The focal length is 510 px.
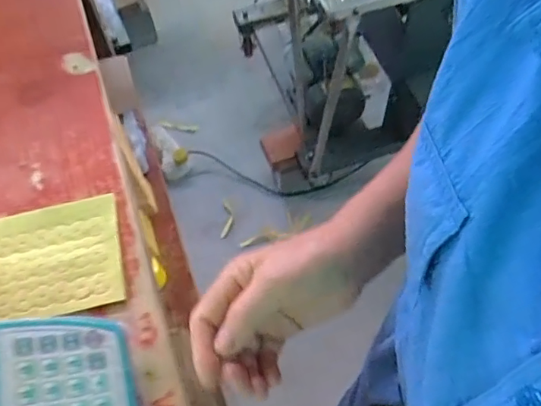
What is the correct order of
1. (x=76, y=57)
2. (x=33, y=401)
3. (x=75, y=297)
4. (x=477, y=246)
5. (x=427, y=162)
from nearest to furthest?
(x=477, y=246), (x=427, y=162), (x=33, y=401), (x=75, y=297), (x=76, y=57)

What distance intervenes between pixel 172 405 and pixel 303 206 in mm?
1140

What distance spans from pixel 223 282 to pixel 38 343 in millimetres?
157

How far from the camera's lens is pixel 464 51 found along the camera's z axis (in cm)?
24.6

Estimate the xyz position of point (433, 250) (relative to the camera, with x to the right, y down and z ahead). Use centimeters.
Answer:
(7.9, 2.3, 24.7)

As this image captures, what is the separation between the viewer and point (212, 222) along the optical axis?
4.914ft

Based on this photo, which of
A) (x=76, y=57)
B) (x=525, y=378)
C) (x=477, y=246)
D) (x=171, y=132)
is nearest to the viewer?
(x=525, y=378)

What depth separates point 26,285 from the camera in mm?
476

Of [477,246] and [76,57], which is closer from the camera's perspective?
[477,246]

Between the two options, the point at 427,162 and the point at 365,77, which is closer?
the point at 427,162

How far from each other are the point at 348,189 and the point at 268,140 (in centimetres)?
29.6

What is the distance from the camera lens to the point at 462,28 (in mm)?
247

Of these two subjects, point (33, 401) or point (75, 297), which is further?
point (75, 297)

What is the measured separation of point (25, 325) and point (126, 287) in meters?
0.10

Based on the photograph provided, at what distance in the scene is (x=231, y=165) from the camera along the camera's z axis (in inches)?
62.91

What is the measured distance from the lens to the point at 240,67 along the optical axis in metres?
1.74

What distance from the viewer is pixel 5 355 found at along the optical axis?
370mm

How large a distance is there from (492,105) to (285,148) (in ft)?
4.03

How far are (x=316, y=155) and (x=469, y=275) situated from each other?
1.06m

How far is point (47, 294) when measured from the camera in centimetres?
47.1

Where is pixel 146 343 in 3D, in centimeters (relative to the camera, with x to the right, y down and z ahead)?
(-11.0, 12.4, 44.6)

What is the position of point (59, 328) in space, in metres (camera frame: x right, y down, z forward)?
(-0.167, 0.099, 0.400)

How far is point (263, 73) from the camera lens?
1.79 meters
